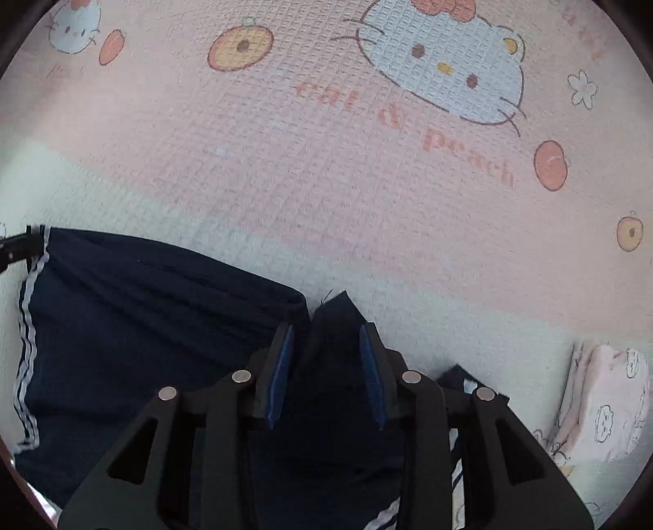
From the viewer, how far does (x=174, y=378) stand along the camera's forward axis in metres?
0.11

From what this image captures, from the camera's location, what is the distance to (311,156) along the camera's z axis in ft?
0.52

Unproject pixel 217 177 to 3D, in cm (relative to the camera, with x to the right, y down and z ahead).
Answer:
(-7.0, -6.1, 14.6)

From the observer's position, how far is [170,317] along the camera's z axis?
0.12 m

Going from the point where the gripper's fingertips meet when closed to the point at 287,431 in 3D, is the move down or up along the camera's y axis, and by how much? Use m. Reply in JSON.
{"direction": "down", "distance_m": 0.047}

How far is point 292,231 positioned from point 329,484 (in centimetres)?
14.9

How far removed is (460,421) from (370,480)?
8.3 centimetres

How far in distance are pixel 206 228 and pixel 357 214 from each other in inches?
3.58

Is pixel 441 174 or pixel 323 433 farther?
pixel 441 174

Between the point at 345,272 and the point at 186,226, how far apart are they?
99 mm

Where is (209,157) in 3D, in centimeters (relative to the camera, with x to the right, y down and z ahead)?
(-8.1, -8.0, 15.0)

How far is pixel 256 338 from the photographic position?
12.2cm

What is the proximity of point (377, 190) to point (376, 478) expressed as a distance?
0.18 meters

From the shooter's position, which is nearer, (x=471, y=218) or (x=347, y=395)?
(x=347, y=395)

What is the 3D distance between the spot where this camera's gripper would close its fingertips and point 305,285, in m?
0.03

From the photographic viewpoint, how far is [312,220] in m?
0.14

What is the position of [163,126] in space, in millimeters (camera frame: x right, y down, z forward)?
(-137, -123, 155)

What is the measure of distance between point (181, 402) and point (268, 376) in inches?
1.28

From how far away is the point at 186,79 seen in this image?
168 millimetres

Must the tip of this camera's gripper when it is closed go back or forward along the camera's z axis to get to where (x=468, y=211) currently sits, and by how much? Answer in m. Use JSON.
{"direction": "forward", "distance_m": 0.034}

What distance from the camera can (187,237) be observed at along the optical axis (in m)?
0.13

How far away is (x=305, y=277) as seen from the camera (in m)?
0.13

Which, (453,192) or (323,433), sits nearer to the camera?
(323,433)

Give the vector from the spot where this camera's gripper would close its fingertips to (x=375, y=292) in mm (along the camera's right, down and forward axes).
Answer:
(27, -24, 8)

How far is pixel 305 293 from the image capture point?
132 mm
